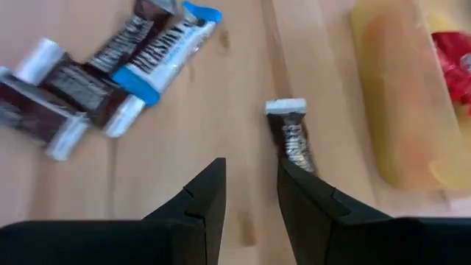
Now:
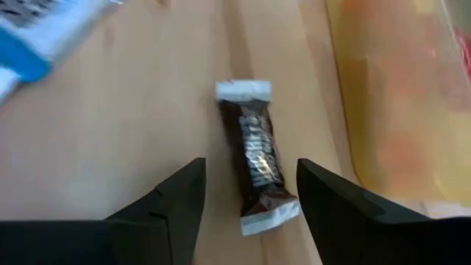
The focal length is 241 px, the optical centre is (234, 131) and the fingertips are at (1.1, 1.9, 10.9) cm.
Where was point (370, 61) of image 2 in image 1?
[386, 81]
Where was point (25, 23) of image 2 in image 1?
[148, 71]
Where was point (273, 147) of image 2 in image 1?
[308, 146]
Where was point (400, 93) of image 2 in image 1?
[409, 104]
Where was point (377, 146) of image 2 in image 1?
[393, 145]
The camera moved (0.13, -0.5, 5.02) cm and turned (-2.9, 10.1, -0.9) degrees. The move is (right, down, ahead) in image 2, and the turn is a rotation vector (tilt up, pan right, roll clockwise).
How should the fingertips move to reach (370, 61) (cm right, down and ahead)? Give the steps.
Same point in image 1: (386, 81)
Lens distortion: small
Without the rotation = (386, 81) rotated by (2.9, -10.1, 0.9) degrees = (334, 75)
Shift in x = 334 − 370 = -36 px
Pixels from centre = 334 − 234 = 100 px
Depth = (focal length × move right − pixels from centre × move ahead) / shift = (241 × 0.13 − 100 × 5.02) / (-36) = (31.33 − 502) / (-36) = -470.67 / (-36) = 13.1 cm
Right of the camera = (x − centre x) × depth / focal length = (370 − 234) × 13.1 / 241 = 7.4 cm
Down from the camera = (y − centre y) × depth / focal length = (61 − 131) × 13.1 / 241 = -3.8 cm
Offset = (right, down, depth) − fingertips = (7.4, -3.8, 13.1) − (1.1, 1.9, 10.9) = (6.3, -5.7, 2.2) cm
Between the fingers? no
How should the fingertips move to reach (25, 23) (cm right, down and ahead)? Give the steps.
Same point in image 1: (148, 71)
Lens distortion: small
Without the rotation = (148, 71) rotated by (2.9, -10.1, 0.9) degrees = (96, 50)
Shift in x = 96 − 25 = 71 px
Pixels from centre = 96 − 234 = -138 px
Depth = (focal length × move right − pixels from centre × move ahead) / shift = (241 × 0.13 − (-138) × 5.02) / 71 = (31.33 − (-692.76)) / 71 = 724.09 / 71 = 10.2 cm
Right of the camera ≈ -9.0 cm
Down from the camera ≈ -4.6 cm
Offset = (right, down, depth) − fingertips = (-9.0, -4.6, 10.2) − (1.1, 1.9, 10.9) = (-10.1, -6.5, -0.7) cm
Between the fingers? no
